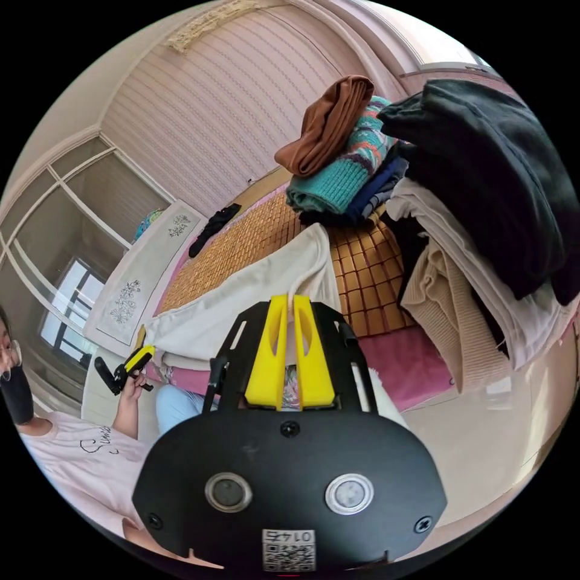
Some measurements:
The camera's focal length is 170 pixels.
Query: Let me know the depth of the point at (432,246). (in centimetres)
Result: 13.8 cm.
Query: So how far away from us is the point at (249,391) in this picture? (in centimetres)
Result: 6.0 cm.
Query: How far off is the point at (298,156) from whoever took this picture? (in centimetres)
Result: 25.0 cm.
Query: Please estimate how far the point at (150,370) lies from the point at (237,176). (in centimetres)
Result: 209.0 cm.
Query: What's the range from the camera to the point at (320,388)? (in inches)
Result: 2.4 in.
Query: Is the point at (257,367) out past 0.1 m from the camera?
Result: Nope.
